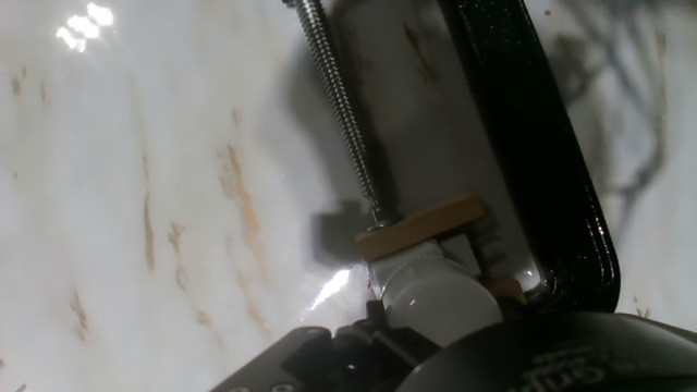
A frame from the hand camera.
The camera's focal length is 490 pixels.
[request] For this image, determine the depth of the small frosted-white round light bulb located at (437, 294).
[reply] 196 mm
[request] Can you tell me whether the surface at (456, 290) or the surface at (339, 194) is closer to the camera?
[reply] the surface at (456, 290)
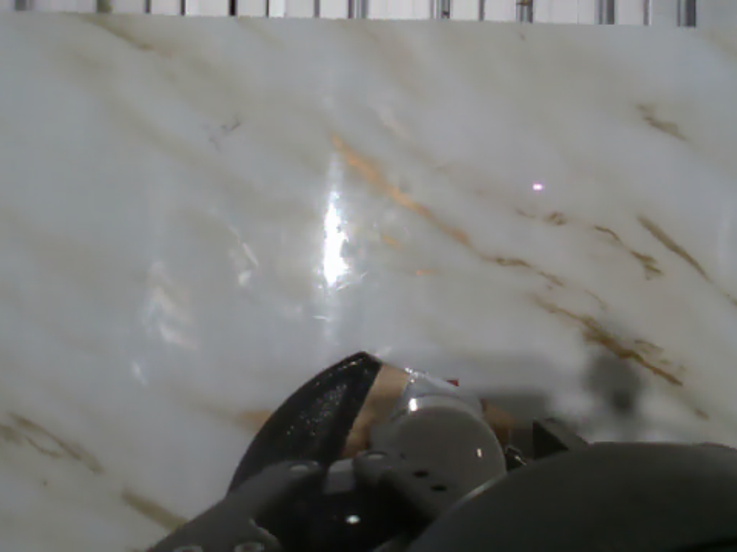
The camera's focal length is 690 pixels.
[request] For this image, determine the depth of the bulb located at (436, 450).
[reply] 251 mm
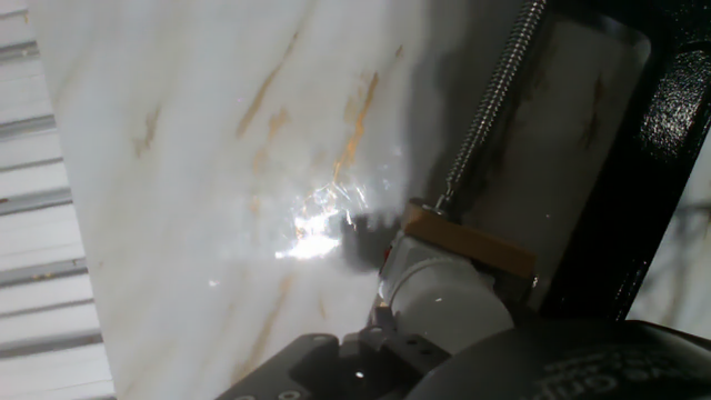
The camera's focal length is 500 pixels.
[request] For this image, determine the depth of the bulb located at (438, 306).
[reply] 193 mm
